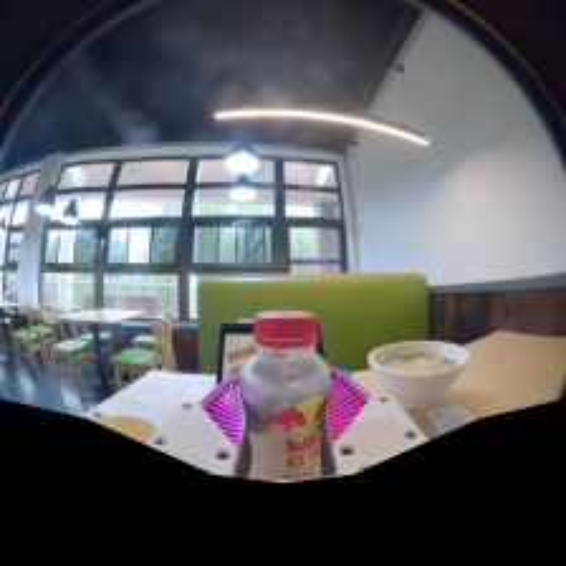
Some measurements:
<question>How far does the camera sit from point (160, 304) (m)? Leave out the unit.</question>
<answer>2.71</answer>
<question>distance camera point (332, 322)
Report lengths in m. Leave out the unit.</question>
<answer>1.09</answer>
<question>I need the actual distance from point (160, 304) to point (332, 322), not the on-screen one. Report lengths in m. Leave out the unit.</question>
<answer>2.54</answer>
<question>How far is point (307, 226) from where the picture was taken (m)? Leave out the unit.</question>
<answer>3.11</answer>
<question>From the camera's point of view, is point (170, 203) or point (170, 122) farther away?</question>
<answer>point (170, 203)</answer>
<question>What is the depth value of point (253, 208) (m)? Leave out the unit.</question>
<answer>3.03</answer>
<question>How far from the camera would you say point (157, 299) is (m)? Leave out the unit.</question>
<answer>2.70</answer>
